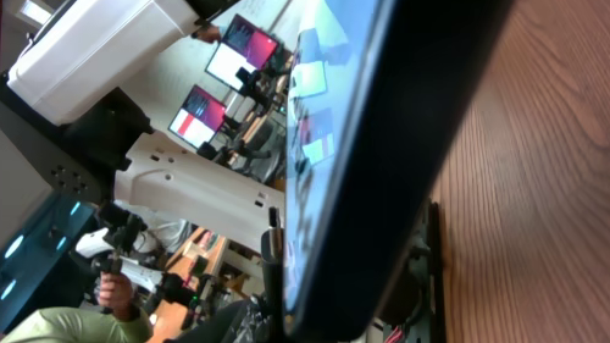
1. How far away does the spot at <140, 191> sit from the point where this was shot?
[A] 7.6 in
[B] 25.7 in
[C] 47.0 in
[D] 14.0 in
[D]
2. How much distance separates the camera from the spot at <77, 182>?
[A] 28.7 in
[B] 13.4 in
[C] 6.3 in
[B]
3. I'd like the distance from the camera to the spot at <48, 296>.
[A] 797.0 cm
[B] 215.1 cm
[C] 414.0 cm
[C]
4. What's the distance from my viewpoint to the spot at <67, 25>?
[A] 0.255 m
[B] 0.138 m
[A]
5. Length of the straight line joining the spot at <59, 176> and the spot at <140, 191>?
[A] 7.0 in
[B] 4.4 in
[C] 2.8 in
[C]
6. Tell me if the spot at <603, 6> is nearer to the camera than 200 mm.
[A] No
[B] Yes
[A]
